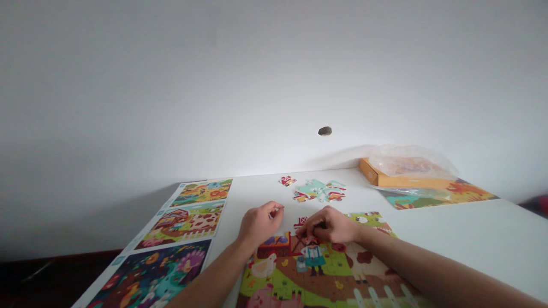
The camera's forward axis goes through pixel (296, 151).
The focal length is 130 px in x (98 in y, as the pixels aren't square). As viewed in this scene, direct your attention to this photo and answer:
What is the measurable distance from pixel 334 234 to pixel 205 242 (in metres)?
0.27

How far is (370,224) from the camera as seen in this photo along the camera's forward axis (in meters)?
0.31

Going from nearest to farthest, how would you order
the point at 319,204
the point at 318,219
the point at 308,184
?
the point at 318,219 < the point at 319,204 < the point at 308,184

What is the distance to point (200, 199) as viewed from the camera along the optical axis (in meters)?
0.40

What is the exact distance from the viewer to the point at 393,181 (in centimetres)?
41.0

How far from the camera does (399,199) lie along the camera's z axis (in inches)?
14.77

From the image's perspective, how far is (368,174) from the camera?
1.502 feet

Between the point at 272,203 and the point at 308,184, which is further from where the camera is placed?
the point at 308,184

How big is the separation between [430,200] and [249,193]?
1.731ft

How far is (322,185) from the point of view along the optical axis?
44.0cm

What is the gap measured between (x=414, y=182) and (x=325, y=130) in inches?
13.85

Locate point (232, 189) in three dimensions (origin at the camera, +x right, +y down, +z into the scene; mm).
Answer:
(-208, 163, 433)

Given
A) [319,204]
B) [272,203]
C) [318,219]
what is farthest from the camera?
[319,204]

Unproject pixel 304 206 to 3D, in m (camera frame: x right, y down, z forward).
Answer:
(0.021, 0.200, 0.370)

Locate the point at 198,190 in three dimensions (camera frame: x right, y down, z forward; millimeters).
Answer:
(-324, 167, 436)

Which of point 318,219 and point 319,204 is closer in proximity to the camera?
point 318,219

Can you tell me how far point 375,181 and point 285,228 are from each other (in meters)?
0.32

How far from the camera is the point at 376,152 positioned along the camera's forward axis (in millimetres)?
414

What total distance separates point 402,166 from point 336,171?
21.8 cm

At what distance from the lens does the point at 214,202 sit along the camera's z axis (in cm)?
38.5

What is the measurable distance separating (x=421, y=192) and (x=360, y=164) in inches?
7.70

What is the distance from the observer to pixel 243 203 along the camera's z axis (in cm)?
38.1
